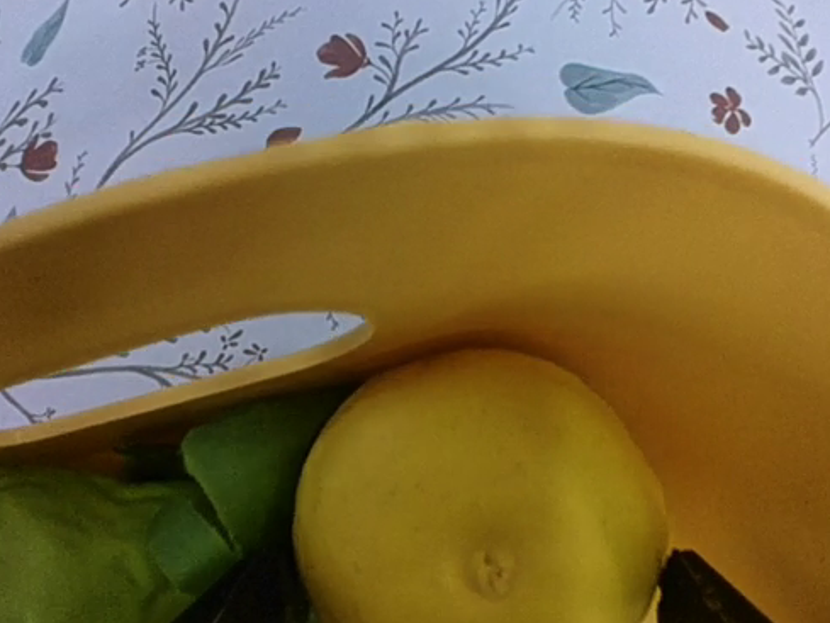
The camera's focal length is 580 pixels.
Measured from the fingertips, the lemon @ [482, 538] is 18 mm away.
